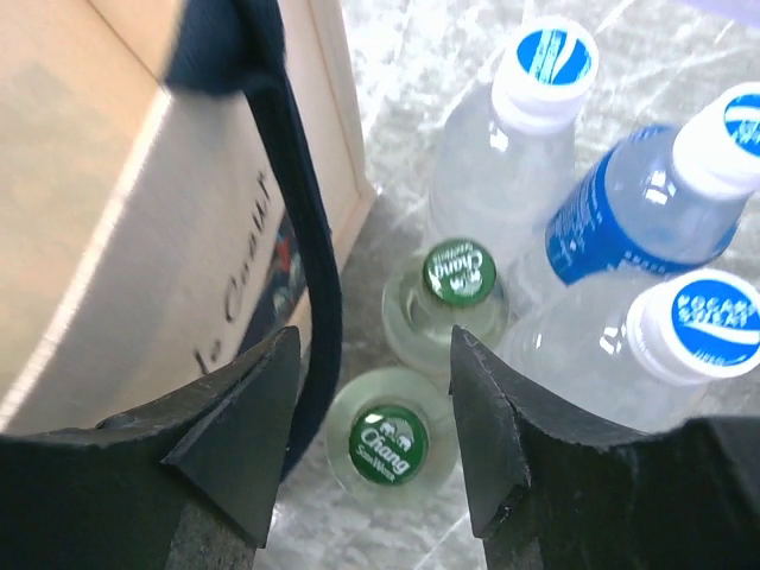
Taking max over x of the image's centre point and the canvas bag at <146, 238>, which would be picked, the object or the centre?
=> the centre
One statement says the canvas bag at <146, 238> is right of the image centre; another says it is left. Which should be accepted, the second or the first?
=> the second
